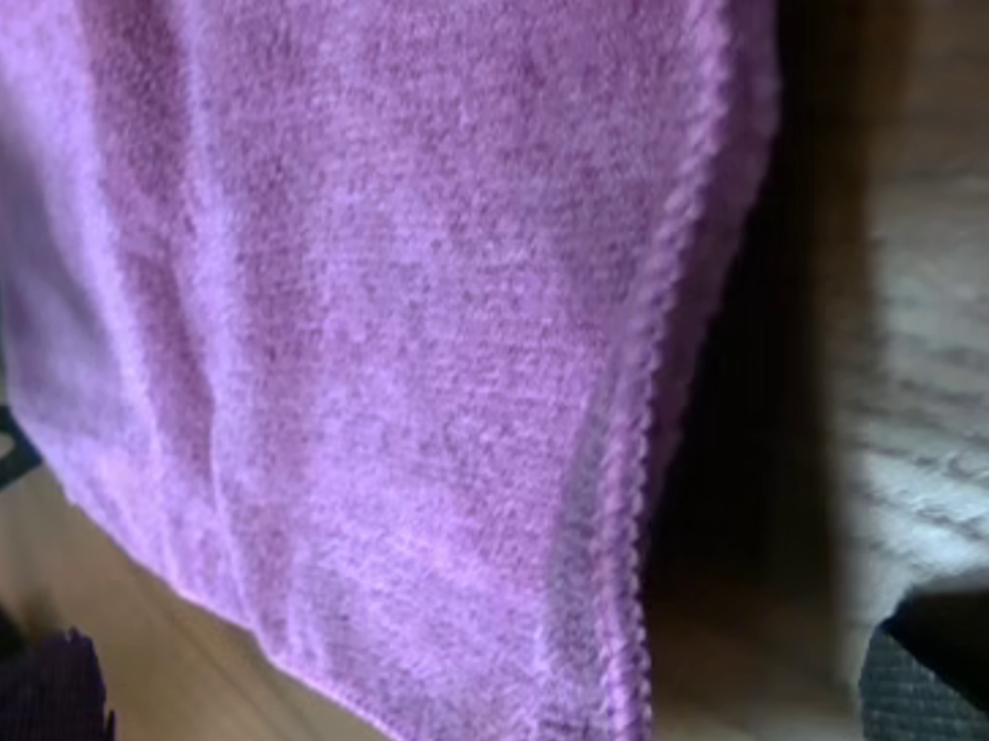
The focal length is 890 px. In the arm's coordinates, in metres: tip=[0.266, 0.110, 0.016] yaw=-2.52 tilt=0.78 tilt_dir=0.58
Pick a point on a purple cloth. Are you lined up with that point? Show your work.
Purple cloth: at (363, 113)
Where the gripper would land, going straight down: (649, 564)
Gap right in the picture ~ -0.053 m
Gap up in the picture ~ 0.054 m
Picture right, in the arm's axes = (cos(yaw), sin(yaw)) = (cos(-2.52), sin(-2.52)) = (-0.813, -0.582)
Picture up, in the arm's axes = (-sin(yaw), cos(yaw)) = (0.582, -0.813)
Move = gap right * picture right + gap up * picture up = -0.053 * (-0.813, -0.582) + 0.054 * (0.582, -0.813) = (0.075, -0.013) m
New position = tip + move = (0.266, 0.110) + (0.075, -0.013) = (0.341, 0.097) m
Length of the move = sqrt(0.075**2 + (-0.013)**2) = 0.076 m
Lined up (within 0.02 m)? 0.076 >= 0.02, so no
